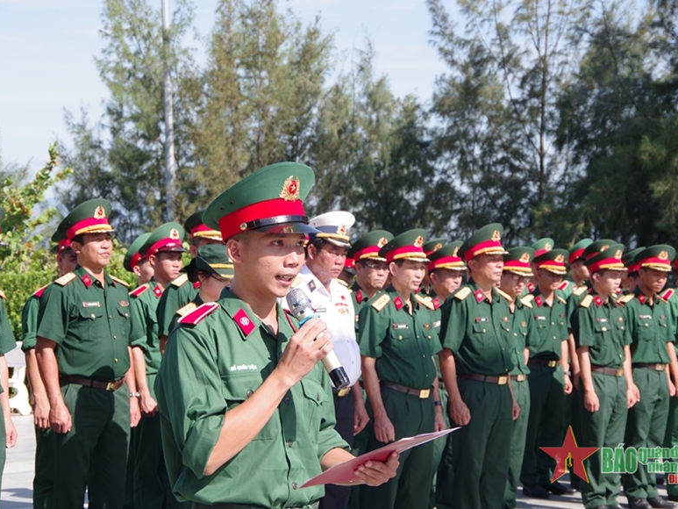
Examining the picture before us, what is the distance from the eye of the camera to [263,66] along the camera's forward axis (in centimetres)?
2522

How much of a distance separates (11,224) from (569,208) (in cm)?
1173

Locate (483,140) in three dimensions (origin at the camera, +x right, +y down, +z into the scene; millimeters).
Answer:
(4033, -3166, 24667)

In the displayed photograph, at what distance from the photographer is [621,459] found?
7.85 meters

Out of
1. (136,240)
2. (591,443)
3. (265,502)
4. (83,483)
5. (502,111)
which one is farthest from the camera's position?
(502,111)

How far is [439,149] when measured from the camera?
82.9ft

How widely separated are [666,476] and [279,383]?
751 centimetres

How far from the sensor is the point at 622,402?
25.7ft

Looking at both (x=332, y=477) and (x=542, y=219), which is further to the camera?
(x=542, y=219)

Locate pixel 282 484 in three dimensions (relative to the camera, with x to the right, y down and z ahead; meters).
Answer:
(-0.17, 0.69, 2.67)

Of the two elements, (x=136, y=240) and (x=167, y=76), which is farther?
(x=167, y=76)

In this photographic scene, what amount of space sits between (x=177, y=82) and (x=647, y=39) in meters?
12.7

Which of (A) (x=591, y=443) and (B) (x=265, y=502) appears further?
(A) (x=591, y=443)

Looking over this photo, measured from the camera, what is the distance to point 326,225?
20.3 feet

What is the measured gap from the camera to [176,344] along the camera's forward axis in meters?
2.64

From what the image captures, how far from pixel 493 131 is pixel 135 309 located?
19.0 metres

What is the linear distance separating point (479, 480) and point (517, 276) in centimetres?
229

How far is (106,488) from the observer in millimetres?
6198

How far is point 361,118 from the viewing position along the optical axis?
27.0 metres

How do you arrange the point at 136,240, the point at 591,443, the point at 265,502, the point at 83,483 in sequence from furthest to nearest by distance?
1. the point at 136,240
2. the point at 591,443
3. the point at 83,483
4. the point at 265,502

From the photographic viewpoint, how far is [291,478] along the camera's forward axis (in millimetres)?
2701

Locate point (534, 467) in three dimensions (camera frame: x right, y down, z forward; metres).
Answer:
(1.97, 2.14, 8.90)

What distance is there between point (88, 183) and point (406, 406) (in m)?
22.6
